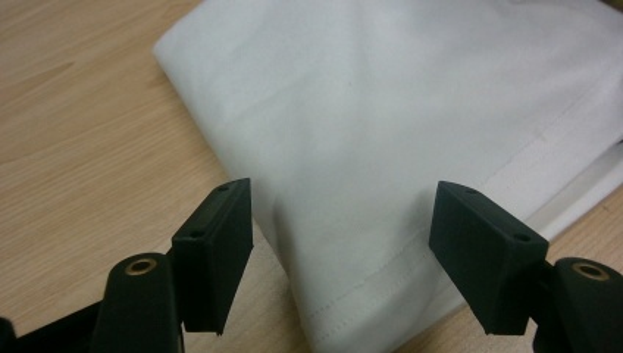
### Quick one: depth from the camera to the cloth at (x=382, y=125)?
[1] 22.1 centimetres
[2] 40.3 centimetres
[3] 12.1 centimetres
3

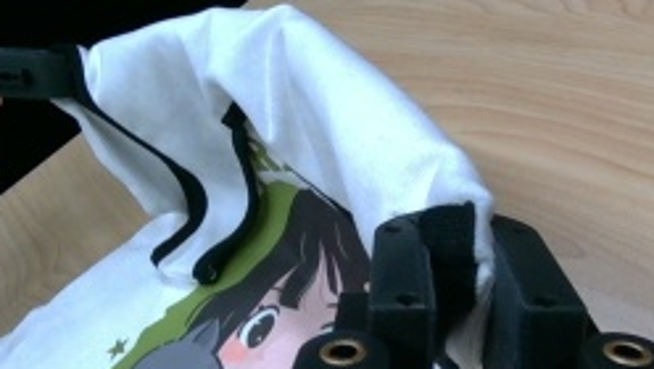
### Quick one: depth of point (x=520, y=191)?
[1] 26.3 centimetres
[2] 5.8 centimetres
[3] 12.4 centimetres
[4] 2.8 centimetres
1

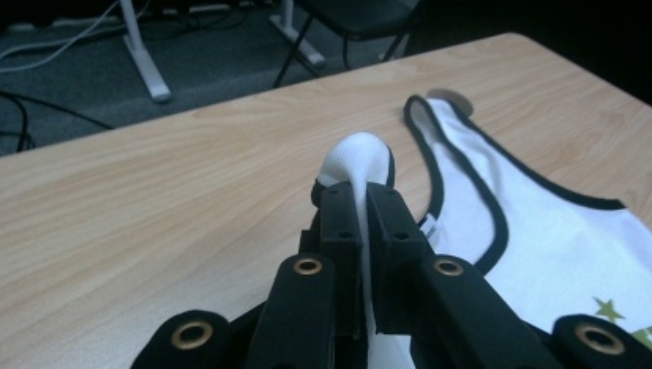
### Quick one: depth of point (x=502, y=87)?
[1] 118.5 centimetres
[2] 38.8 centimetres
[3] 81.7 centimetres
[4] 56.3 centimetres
2

